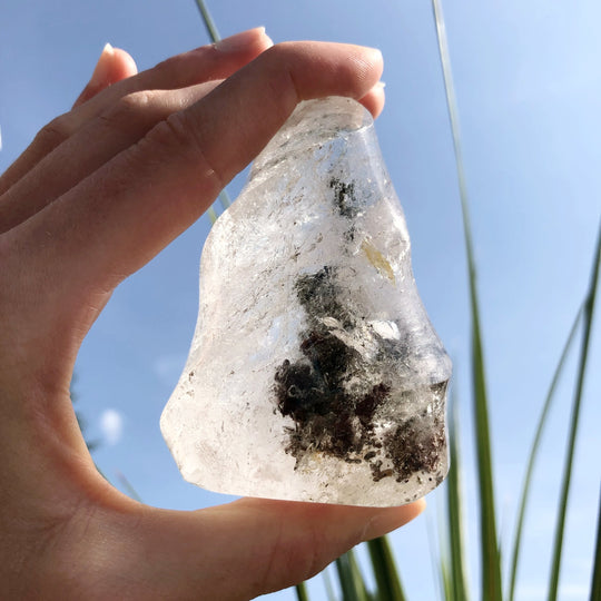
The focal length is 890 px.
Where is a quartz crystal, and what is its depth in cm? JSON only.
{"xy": [314, 332], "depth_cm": 17.0}
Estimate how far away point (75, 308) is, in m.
0.16
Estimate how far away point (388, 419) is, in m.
0.17
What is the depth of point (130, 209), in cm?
16.4
